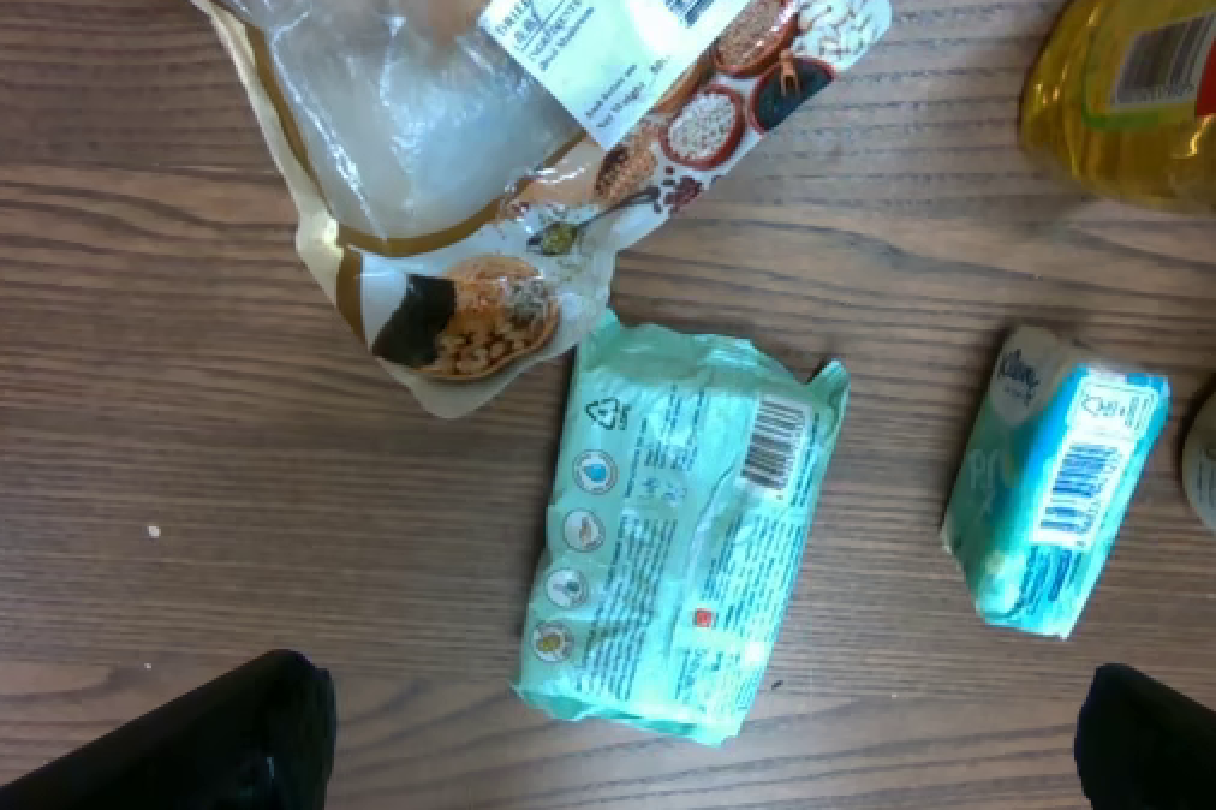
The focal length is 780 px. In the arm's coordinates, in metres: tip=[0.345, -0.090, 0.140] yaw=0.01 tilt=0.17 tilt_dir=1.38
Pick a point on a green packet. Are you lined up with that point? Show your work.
Green packet: at (700, 433)
Spot straight below the gripper: (682, 414)
Offset right in the image: about 0.005 m
Offset up in the image: about -0.005 m
Image right, in the arm's axes = (cos(yaw), sin(yaw)) = (cos(0.01), sin(0.01)) = (1.000, 0.010)
Image up, in the arm's axes = (-sin(yaw), cos(yaw)) = (-0.010, 1.000)
Move = offset right * image right + offset up * image up = 0.005 * (1.000, 0.010) + (-0.005) * (-0.010, 1.000) = (0.005, -0.005) m
Target = tip + move = (0.345, -0.090) + (0.005, -0.005) = (0.350, -0.095) m
Length of the move = sqrt(0.005^2 + (-0.005)^2) = 0.007 m
Lined up (within 0.02 m)? 0.007 < 0.02, so yes
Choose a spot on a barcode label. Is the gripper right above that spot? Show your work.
Barcode label: at (779, 429)
Spot straight below the gripper: (682, 414)
Offset right in the image: about 0.027 m
Offset up in the image: about -0.004 m
Image right, in the arm's axes = (cos(yaw), sin(yaw)) = (cos(0.01), sin(0.01)) = (1.000, 0.010)
Image up, in the arm's axes = (-sin(yaw), cos(yaw)) = (-0.010, 1.000)
Move = offset right * image right + offset up * image up = 0.027 * (1.000, 0.010) + (-0.004) * (-0.010, 1.000) = (0.027, -0.004) m
Target = tip + move = (0.345, -0.090) + (0.027, -0.004) = (0.372, -0.094) m
Length of the move = sqrt(0.027^2 + (-0.004)^2) = 0.027 m
Lined up (within 0.02 m)? 0.027 >= 0.02, so no
